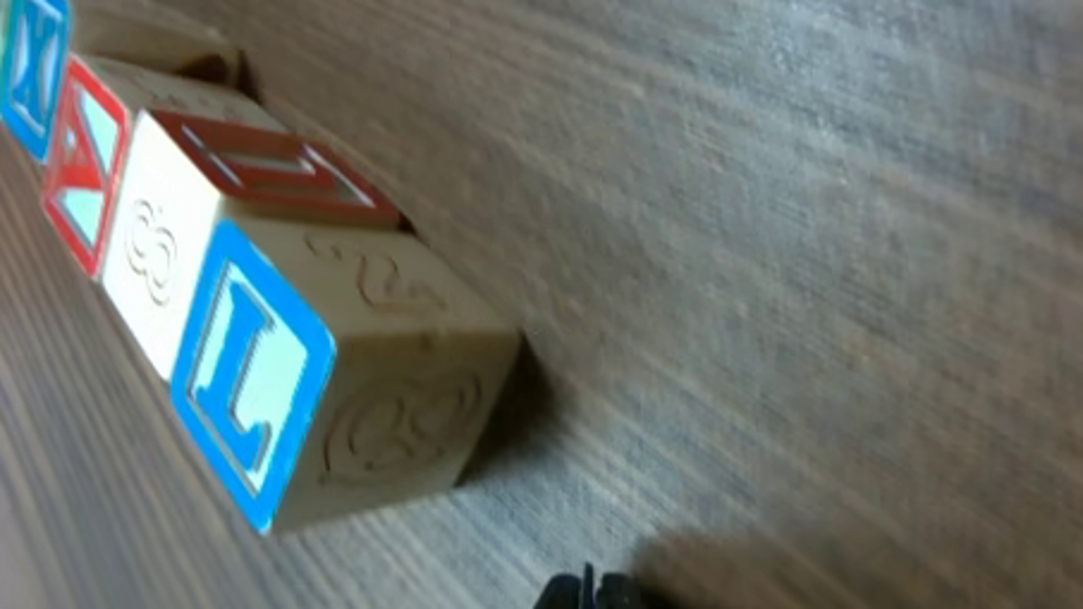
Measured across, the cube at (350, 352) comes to 42 millimeters.
